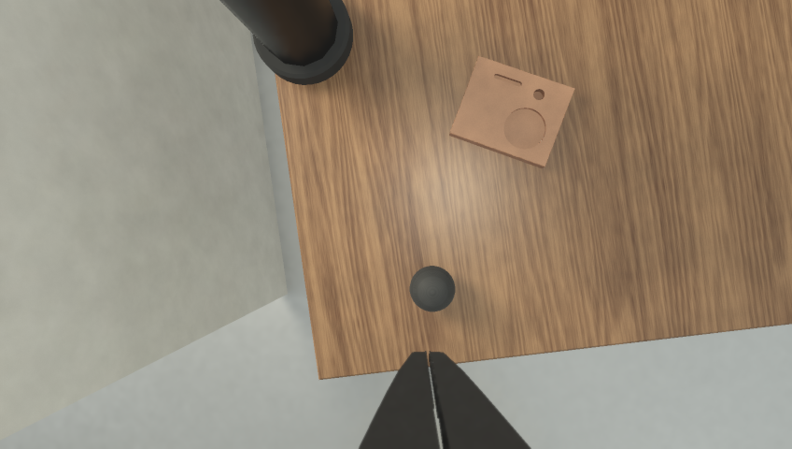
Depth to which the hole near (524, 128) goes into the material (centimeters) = 0.3
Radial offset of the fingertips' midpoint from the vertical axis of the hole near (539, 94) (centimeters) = 19.0
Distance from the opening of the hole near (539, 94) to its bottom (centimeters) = 0.7
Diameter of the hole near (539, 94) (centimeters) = 1.0
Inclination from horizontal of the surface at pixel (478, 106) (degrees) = 0
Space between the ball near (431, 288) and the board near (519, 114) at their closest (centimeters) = 11.5
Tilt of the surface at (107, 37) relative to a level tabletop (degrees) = 90
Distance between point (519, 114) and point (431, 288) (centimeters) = 17.3
